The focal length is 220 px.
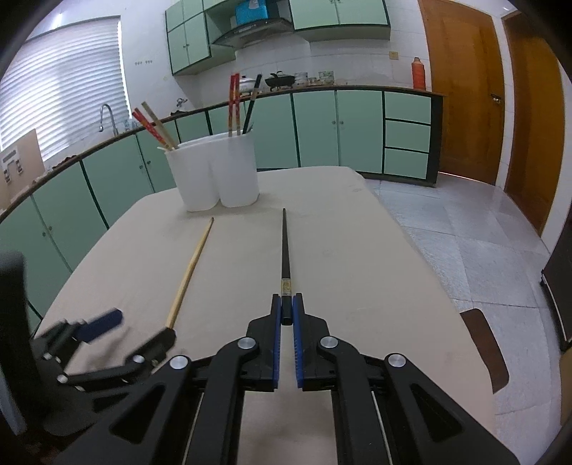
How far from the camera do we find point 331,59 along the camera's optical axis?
156.6 cm

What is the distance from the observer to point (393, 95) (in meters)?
1.20

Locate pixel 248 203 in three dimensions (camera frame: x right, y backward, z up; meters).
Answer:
(-0.064, -0.365, 0.068)

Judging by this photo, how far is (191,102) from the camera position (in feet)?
7.13

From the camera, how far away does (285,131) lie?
1741 millimetres

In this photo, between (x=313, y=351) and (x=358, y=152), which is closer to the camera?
(x=313, y=351)

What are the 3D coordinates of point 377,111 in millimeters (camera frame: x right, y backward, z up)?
(686, -1335, 992)

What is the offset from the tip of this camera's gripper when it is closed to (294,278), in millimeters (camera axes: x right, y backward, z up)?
(7, -87, 2)

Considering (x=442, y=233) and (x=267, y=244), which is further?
(x=442, y=233)

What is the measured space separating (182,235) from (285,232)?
168mm

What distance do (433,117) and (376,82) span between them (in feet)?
2.52

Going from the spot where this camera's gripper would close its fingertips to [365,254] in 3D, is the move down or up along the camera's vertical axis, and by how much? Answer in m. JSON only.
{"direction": "up", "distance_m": 0.025}

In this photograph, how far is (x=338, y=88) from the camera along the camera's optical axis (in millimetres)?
1342

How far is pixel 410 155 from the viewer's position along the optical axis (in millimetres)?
1429

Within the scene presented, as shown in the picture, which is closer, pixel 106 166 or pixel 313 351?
pixel 313 351

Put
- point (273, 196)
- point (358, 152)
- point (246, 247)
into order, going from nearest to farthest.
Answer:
point (246, 247)
point (273, 196)
point (358, 152)

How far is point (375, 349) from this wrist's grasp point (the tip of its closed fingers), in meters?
0.08

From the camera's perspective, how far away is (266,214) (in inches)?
12.97

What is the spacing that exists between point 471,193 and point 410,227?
1043 millimetres

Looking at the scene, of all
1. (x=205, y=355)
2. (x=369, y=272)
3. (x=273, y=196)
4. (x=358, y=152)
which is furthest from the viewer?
(x=358, y=152)

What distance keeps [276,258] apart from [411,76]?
90.17 inches

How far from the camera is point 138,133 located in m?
1.24

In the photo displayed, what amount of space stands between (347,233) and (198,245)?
194mm

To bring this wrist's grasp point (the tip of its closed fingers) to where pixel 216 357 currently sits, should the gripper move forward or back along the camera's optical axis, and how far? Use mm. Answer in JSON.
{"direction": "back", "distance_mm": 60}

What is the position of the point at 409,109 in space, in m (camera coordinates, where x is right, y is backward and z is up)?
(0.910, -1.214, 0.988)

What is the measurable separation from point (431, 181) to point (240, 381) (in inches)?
75.99

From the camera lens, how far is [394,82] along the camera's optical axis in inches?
58.47
